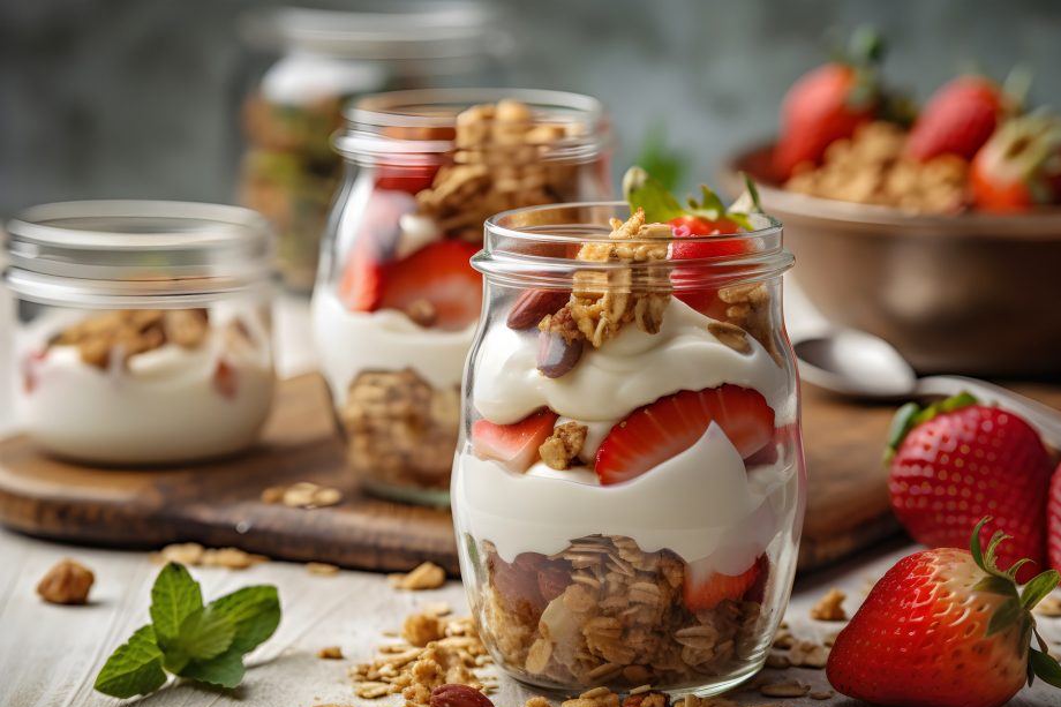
width of the layered parfait dessert located at [633, 450], in inches? Number only.

2.7

Determine the length of the layered parfait dessert located at [633, 450]. In inches, please. Number only.

4.0

What's the range from the camera to the layered parfait dessert located at [633, 450], in inches? Number only.

18.5

